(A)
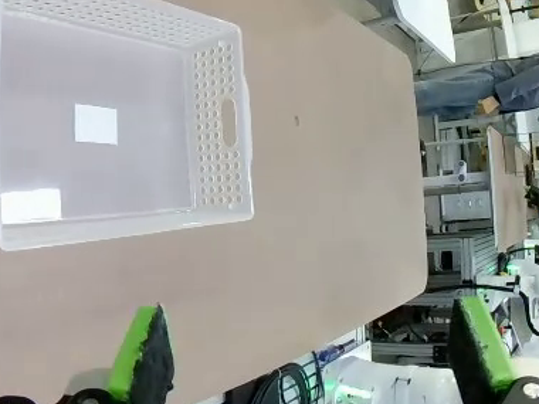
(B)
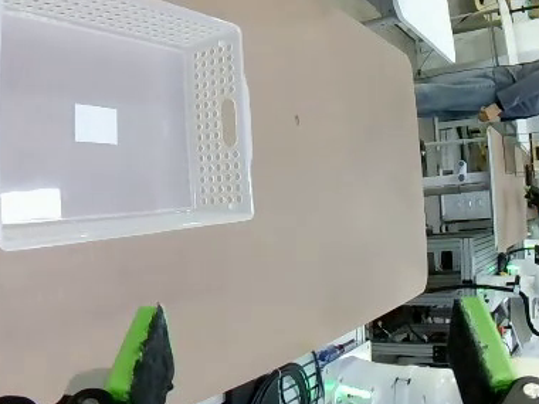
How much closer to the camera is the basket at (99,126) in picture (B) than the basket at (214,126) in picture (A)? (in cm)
8.0cm
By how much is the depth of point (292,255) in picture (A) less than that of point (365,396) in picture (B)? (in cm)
32.6cm
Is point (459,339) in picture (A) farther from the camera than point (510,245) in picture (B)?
no
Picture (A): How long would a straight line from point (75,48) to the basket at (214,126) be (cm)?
17.4cm
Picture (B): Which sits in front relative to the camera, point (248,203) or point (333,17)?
point (248,203)
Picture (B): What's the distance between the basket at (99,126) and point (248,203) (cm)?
17.0cm
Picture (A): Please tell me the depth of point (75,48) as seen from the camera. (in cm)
45.0cm
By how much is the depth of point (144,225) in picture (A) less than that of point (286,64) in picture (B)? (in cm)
28.4cm
